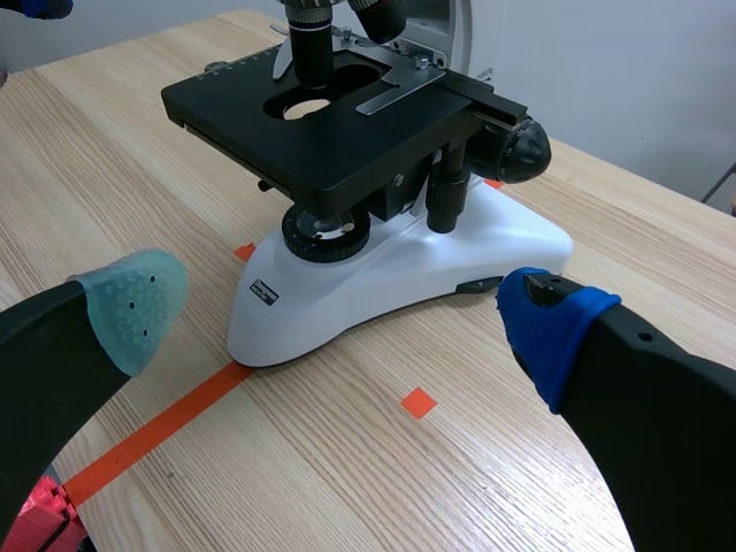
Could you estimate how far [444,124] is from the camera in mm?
245

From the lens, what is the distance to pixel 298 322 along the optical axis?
1.063 ft

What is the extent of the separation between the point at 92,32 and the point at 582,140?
1299 mm

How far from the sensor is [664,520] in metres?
0.072

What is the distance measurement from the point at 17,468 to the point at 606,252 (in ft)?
1.570

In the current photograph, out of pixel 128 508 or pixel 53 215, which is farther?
pixel 53 215

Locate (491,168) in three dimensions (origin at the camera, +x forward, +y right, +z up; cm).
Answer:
(32.8, 8.5, 7.7)

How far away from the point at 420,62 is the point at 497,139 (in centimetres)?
7.9

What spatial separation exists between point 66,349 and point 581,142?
1.482 metres

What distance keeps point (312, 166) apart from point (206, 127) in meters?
0.073

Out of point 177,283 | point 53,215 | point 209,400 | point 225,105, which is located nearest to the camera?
point 177,283

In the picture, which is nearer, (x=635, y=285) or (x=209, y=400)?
(x=209, y=400)

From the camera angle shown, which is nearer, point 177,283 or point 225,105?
point 177,283

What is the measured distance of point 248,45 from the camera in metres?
0.769

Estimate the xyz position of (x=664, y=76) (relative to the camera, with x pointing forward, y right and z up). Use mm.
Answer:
(1138, 741, 506)

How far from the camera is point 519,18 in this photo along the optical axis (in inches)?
44.66

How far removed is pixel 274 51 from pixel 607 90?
1198 millimetres

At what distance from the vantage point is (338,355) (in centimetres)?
36.2

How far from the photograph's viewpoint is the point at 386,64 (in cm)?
28.3

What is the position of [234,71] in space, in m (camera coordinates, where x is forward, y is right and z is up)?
(0.277, -0.088, 0.125)

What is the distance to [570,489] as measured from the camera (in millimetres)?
296

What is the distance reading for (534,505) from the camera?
28.9cm

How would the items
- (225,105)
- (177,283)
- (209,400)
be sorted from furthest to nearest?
(209,400) → (225,105) → (177,283)
